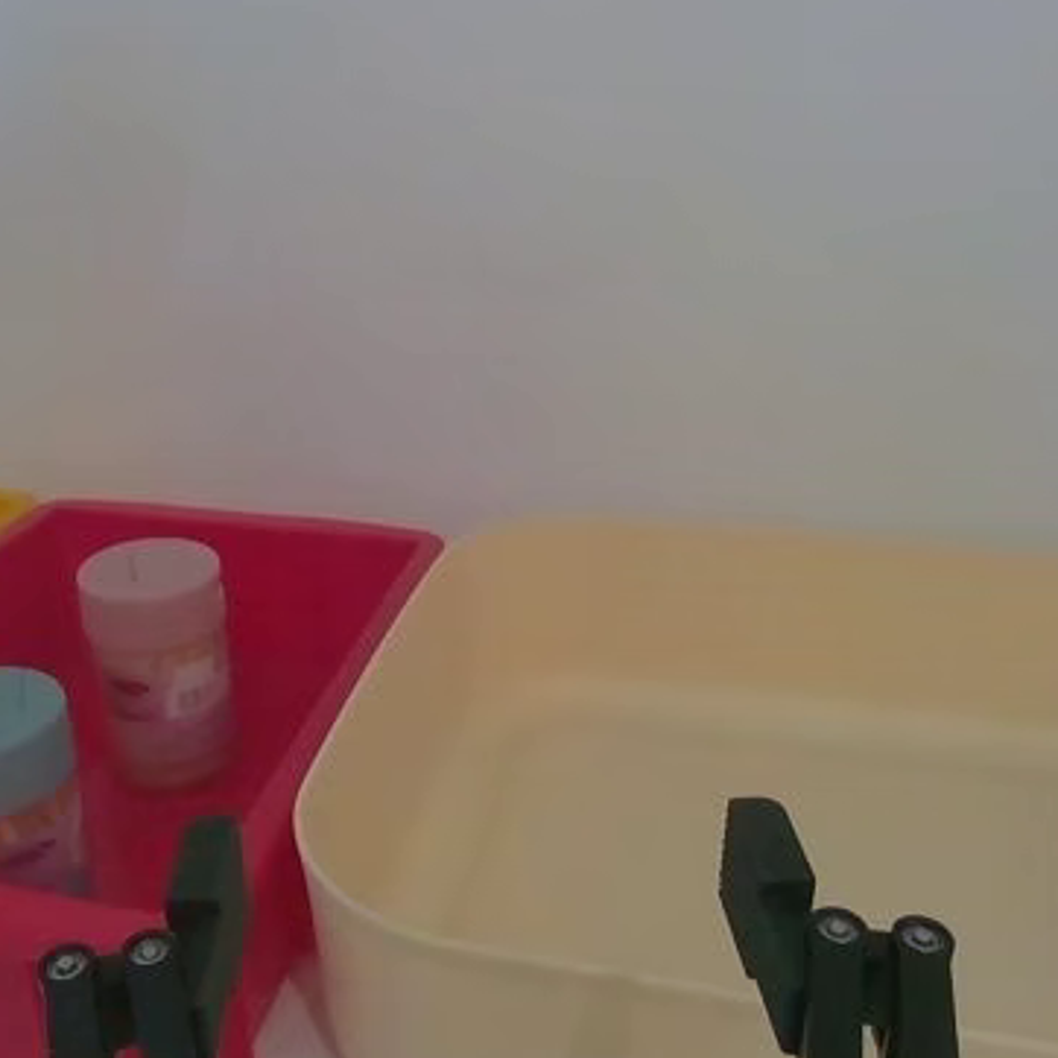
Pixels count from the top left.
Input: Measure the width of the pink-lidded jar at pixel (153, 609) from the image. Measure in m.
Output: 0.042 m wide.
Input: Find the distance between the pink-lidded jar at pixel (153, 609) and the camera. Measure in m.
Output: Roughly 0.387 m from the viewpoint.
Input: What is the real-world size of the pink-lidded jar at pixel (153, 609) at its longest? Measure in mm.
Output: About 91 mm, I think.
